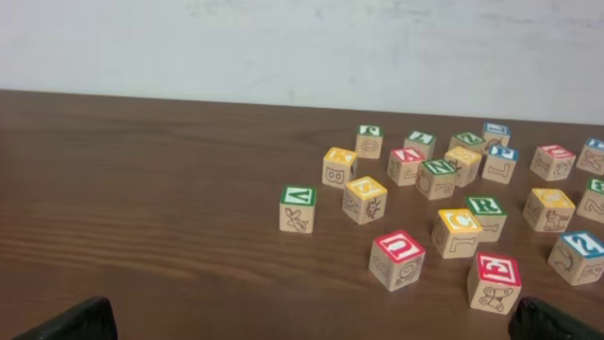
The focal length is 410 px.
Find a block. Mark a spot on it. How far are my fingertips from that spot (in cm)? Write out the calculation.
Where the fingertips would meet: at (305, 321), depth ≈ 9.5 cm
Block: at (398, 251), depth ≈ 31.3 cm
Ahead = object depth - fingertip depth = 31.3 - 9.5 = 21.8 cm
Right of the fingertips ≈ 6.8 cm
Down from the fingertips ≈ 2.4 cm
Straight-line distance = √(ahead² + right² + down²) = √(21.8² + 6.8² + 2.4²) = 23.0 cm
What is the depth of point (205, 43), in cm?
57.4
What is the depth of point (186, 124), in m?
0.549
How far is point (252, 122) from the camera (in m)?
0.564
